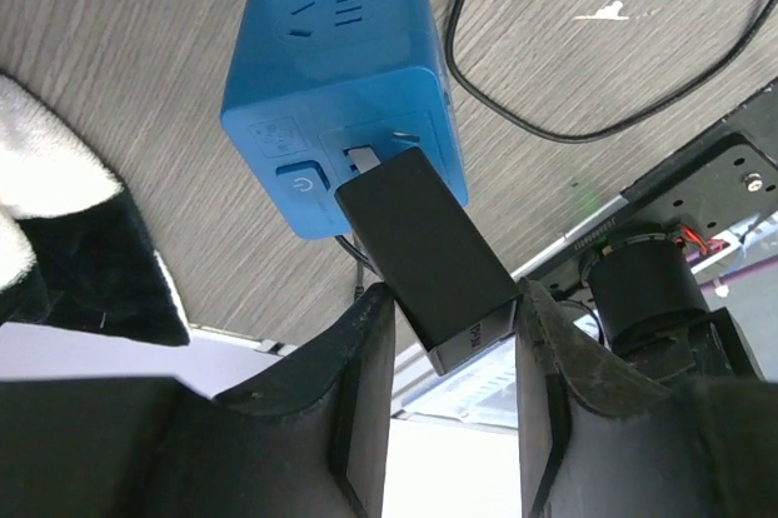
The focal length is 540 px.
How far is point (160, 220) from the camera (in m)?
0.29
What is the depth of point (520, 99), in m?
0.26
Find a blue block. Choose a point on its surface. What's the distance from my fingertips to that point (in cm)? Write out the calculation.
Where the fingertips would meet: pixel (449, 286), depth ≈ 14.9 cm
Blue block: pixel (339, 76), depth ≈ 13.7 cm
Forward = object depth - fingertip depth = 13.7 - 14.9 = -1.2 cm
Right of the fingertips ≈ -2.8 cm
Down from the fingertips ≈ -5.4 cm
Distance = √(forward² + right² + down²) = √((-1.2)² + (-2.8)² + (-5.4)²) = 6.2 cm
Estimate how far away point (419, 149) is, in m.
0.14
